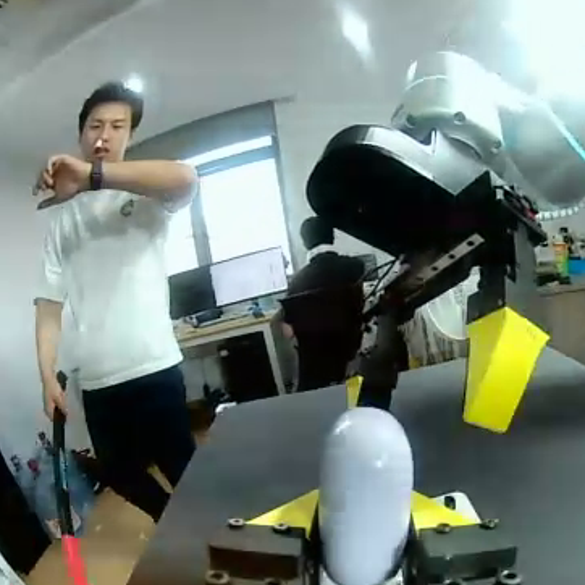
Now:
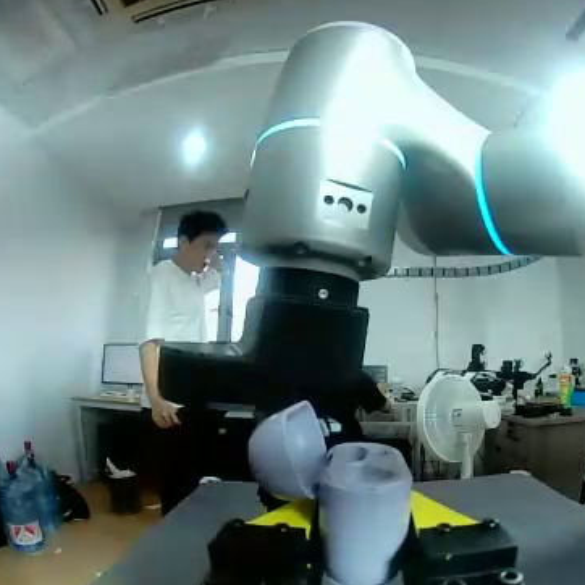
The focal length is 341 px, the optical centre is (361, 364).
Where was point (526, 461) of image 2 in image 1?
hidden
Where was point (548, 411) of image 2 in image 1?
[546, 280]
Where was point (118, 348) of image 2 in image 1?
hidden
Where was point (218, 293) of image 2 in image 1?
[189, 219]
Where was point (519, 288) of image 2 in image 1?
hidden
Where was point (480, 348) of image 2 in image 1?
hidden
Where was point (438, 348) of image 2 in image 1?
hidden
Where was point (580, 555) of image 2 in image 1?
out of view
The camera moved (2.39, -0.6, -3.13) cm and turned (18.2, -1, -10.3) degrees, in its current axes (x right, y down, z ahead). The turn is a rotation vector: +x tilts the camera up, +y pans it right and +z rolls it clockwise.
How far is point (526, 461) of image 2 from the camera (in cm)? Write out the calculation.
Same point in image 1: hidden, so can't triangulate
Depth: about 141.0 cm
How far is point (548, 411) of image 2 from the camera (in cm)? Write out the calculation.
Same point in image 1: (546, 280)
Lens distortion: too large to triangulate
Depth: about 146.9 cm
